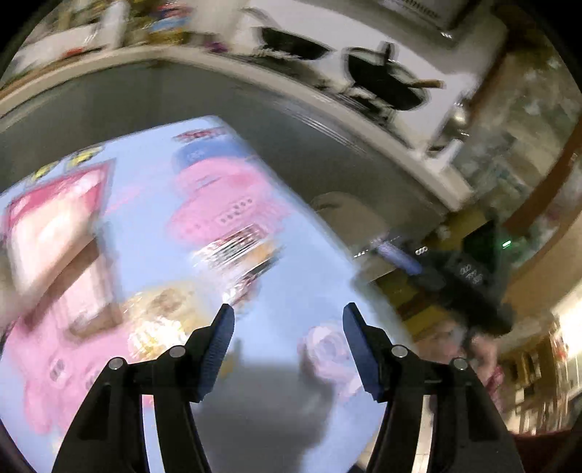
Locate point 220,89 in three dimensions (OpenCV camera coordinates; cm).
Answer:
(-21.2, -50.9, 55.2)

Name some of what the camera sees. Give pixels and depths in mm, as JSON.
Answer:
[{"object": "pink-and-blue printed table", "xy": [309, 255], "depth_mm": 306}]

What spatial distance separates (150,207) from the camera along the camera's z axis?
9.45 inches

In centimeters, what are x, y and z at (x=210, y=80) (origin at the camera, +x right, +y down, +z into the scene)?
(-24.7, -54.7, 53.6)

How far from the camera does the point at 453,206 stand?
0.53 metres

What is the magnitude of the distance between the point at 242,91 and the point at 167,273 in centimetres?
60.4

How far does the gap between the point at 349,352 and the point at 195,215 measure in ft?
0.85

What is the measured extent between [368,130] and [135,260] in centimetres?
59.0

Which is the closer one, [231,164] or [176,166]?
[176,166]

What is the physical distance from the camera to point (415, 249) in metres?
0.19

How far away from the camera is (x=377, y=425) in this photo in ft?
0.67

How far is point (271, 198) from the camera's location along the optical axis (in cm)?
33.8

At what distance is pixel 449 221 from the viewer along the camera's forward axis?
57.4 centimetres

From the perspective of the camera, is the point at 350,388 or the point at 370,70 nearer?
the point at 350,388

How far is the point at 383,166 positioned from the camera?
56.0 cm

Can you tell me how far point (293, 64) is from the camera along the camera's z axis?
0.65m

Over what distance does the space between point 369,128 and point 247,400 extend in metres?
0.62
